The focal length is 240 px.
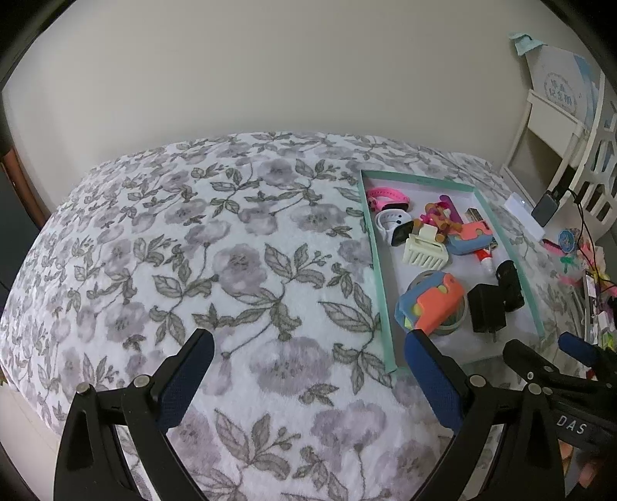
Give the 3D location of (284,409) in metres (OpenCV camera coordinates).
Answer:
(-0.021, 0.130, 0.184)

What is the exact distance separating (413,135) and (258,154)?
383 millimetres

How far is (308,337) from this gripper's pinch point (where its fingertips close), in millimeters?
102

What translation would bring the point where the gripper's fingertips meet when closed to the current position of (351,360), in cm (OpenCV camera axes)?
(4.2, 5.7, 8.1)

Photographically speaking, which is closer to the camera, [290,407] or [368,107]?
[290,407]

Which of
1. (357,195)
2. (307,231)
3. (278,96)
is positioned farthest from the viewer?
(278,96)

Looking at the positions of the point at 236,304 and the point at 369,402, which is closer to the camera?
the point at 369,402

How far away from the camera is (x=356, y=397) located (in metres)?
0.19

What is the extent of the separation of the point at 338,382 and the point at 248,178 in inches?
13.44

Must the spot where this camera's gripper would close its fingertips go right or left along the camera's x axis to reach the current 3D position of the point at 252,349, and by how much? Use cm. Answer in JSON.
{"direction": "left", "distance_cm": 5.4}

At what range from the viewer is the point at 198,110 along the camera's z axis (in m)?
0.47

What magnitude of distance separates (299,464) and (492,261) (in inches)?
13.12

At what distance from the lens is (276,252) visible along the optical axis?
11.35 inches

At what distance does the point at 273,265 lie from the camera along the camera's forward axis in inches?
10.90

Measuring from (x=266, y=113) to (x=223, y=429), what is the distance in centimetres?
60.3

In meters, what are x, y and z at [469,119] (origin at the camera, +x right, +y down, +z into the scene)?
(0.422, -0.381, 0.423)

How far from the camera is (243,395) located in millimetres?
191

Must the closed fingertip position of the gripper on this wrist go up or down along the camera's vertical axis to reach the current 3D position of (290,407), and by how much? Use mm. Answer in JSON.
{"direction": "down", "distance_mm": 94}

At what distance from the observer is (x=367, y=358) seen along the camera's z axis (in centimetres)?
21.3

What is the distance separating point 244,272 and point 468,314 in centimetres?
27.4

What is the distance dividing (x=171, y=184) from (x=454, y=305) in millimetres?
489

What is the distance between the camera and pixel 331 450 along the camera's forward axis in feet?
0.53

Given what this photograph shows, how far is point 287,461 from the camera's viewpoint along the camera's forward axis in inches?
6.05

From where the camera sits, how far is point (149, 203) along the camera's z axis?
1.173 ft

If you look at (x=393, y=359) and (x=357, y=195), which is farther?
(x=357, y=195)

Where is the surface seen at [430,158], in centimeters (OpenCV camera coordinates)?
(28.1, -24.3, 44.7)

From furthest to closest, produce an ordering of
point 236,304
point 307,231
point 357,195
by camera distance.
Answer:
1. point 357,195
2. point 307,231
3. point 236,304
